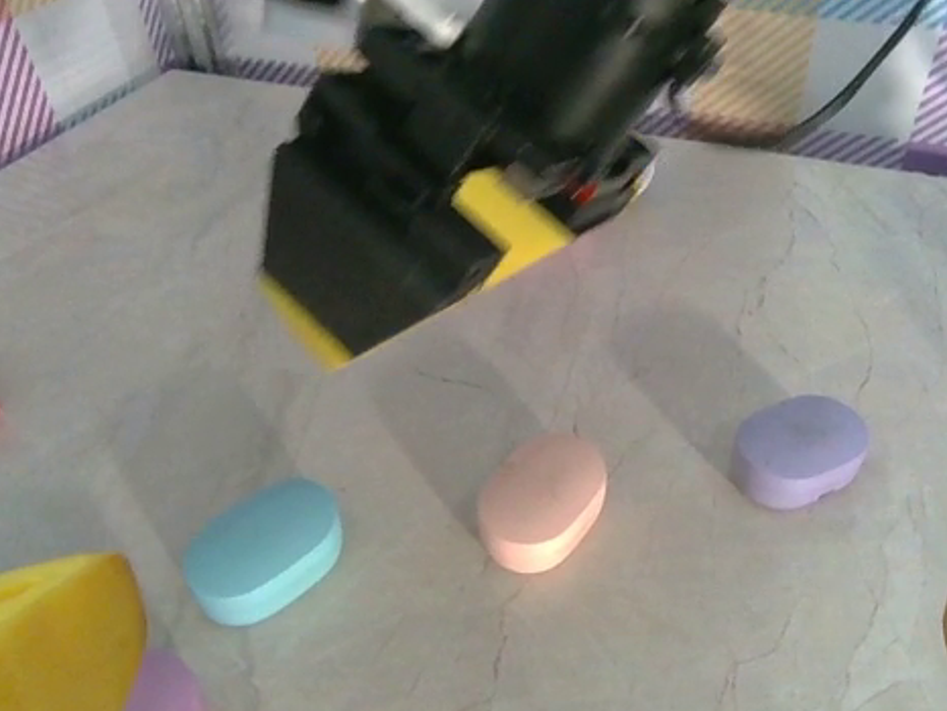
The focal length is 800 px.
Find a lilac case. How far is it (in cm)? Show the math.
Location: (799, 451)
Edge pixels: (734, 477), (864, 425)
Size in pixels = sqrt((864 - 734)^2 + (477 - 425)^2) = 140 px
Physical size: about 6.0 cm
Depth = focal length * physical size / size in pixels = 800 * 6.0 / 140 = 34.3 cm
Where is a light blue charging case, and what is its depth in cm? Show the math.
Location: (271, 547)
Edge pixels: (237, 504), (297, 598)
Size in pixels = sqrt((297 - 237)^2 + (598 - 504)^2) = 112 px
Physical size: about 4.3 cm
Depth = focal length * physical size / size in pixels = 800 * 4.3 / 112 = 30.7 cm
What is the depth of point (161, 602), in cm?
30.2
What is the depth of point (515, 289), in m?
0.46
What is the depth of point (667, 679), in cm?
27.8
